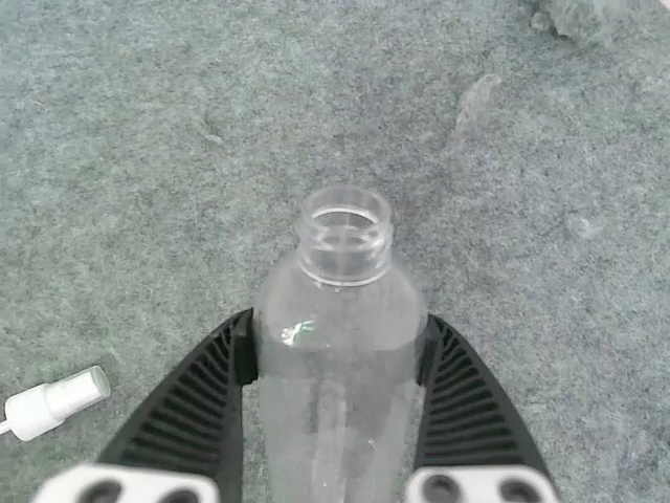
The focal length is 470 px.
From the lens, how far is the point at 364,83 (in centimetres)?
31.3

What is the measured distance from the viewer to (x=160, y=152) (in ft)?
0.947

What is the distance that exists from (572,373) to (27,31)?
400 mm

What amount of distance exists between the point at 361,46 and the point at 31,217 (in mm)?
231

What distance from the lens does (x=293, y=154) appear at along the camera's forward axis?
0.965 ft

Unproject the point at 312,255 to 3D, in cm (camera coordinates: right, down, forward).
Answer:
(-0.8, 0.1, 11.5)

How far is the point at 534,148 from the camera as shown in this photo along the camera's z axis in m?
0.307

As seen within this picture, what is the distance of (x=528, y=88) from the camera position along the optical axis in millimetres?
320

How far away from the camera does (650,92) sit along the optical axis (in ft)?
1.069

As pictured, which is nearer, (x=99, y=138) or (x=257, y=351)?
(x=257, y=351)

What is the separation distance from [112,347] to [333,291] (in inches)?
7.48

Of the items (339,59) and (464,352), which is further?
(339,59)

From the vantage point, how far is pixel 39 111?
0.291 meters

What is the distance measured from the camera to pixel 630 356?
0.273 metres

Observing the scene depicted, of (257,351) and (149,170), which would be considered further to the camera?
(149,170)

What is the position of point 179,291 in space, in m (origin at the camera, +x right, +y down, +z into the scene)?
(-0.093, 0.022, 0.266)

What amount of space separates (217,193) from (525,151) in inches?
7.74

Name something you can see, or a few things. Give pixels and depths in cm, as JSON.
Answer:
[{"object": "open-necked bottle", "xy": [341, 304], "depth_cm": 11.6}]
